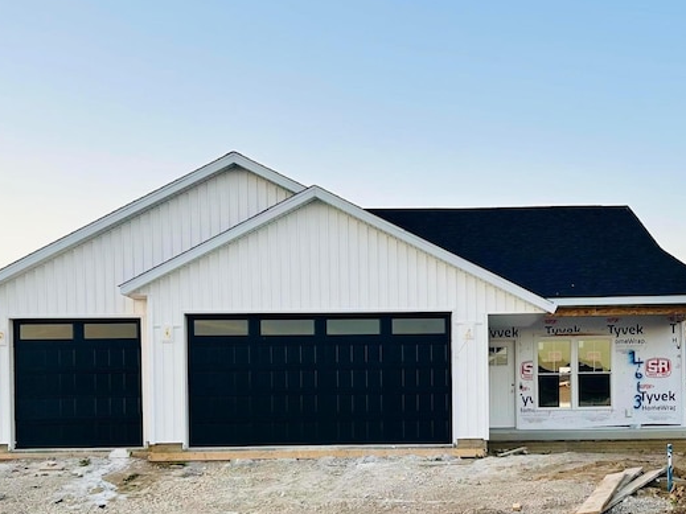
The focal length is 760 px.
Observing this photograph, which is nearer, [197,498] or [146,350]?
[197,498]

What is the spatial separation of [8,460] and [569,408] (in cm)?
1116

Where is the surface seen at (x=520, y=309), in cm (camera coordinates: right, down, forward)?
(318, 95, 1356)

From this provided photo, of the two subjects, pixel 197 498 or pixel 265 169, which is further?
pixel 265 169

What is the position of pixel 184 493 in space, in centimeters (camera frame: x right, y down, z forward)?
(-232, 346, 1100)

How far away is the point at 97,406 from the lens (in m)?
14.1

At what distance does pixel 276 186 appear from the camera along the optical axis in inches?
608

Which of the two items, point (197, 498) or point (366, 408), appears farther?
point (366, 408)

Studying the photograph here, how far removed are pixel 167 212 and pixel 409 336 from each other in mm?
5430

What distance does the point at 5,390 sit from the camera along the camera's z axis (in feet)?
46.0

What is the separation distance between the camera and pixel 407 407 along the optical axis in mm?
13737

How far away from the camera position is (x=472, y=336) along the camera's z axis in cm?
1366

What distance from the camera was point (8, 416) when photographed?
14001 mm

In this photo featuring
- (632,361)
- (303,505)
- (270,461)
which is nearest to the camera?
(303,505)

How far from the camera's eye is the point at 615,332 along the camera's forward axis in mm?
16000

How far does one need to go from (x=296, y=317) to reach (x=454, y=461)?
3.77m

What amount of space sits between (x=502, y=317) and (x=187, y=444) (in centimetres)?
641

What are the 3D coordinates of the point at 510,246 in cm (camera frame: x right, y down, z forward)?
(380, -24, 1712)

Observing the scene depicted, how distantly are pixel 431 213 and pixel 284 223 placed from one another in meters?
6.05

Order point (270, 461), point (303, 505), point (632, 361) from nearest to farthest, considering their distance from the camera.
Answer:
1. point (303, 505)
2. point (270, 461)
3. point (632, 361)

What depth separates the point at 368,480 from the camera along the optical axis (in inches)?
452

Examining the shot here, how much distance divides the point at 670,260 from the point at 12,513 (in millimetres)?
13317

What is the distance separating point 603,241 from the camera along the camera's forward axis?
17106 mm
